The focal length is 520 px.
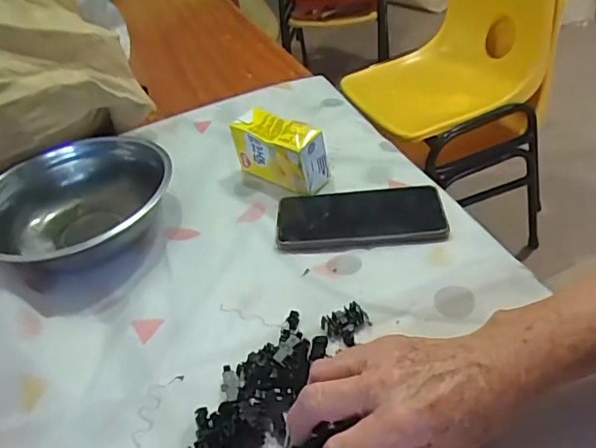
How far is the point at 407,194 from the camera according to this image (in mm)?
534

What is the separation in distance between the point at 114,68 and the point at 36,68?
90 millimetres

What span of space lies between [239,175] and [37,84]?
0.25m

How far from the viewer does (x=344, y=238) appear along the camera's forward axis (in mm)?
491

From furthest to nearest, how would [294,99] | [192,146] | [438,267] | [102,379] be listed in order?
[294,99], [192,146], [438,267], [102,379]

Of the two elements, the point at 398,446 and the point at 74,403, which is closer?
the point at 398,446

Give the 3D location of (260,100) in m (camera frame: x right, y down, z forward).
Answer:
(-0.053, -0.174, 0.733)

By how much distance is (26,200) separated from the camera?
560 mm

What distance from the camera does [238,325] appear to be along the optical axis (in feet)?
1.45

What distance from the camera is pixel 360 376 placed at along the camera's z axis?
1.033ft

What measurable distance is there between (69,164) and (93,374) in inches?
10.36

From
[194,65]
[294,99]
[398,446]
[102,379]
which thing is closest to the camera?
[398,446]

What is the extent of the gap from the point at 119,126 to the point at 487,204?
769 millimetres

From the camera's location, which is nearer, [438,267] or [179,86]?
[438,267]

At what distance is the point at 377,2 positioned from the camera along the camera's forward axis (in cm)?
185.6

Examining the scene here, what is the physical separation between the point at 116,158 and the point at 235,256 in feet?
0.68

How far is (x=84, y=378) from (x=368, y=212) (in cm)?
29.8

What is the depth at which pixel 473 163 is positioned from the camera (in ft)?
3.38

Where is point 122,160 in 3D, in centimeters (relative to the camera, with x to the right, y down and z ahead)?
(-20.0, -7.3, 59.3)

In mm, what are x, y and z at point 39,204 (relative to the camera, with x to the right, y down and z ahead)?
(-286, -22, 572)

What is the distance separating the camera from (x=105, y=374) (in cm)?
40.6

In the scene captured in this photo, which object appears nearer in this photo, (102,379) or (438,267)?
(102,379)

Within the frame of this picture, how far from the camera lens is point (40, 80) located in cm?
59.0
